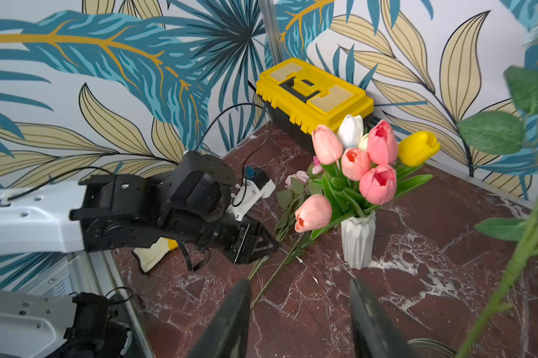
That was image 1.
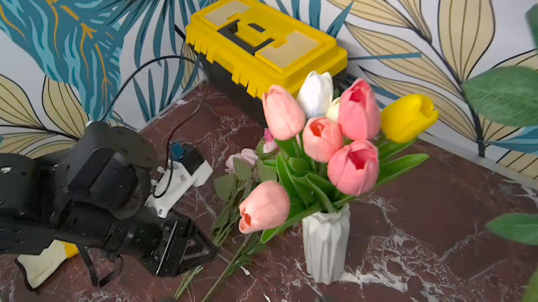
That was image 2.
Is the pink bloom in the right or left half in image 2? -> Right.
